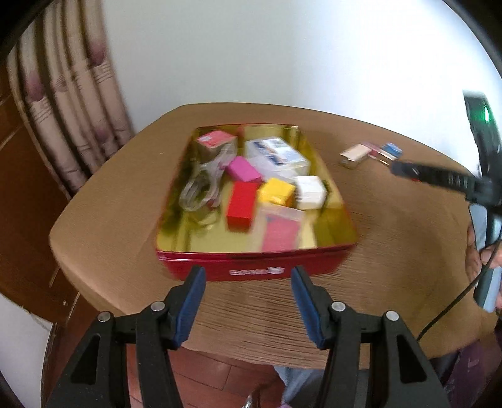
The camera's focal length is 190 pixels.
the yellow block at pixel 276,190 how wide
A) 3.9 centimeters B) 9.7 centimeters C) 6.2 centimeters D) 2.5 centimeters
A

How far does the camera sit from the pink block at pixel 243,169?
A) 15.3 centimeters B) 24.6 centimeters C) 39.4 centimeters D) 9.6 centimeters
B

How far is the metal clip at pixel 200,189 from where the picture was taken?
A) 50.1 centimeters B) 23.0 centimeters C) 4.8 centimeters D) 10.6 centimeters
B

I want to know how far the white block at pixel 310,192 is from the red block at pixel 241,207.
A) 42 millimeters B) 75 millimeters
B

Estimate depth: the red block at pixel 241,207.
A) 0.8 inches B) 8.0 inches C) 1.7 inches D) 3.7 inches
B

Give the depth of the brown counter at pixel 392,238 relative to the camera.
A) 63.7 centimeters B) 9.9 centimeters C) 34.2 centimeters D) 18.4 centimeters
D

